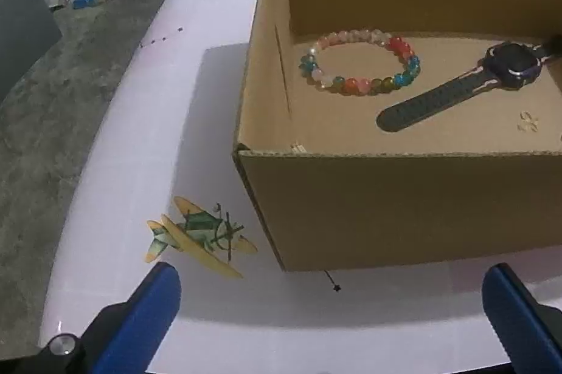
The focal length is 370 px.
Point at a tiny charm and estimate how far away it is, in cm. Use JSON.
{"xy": [342, 85], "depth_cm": 27.5}
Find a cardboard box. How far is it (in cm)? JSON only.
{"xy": [342, 192], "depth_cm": 12.8}
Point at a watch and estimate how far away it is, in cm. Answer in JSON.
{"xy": [510, 65], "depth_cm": 27.2}
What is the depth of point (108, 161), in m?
0.248
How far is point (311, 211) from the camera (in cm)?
13.9
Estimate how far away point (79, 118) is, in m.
0.914
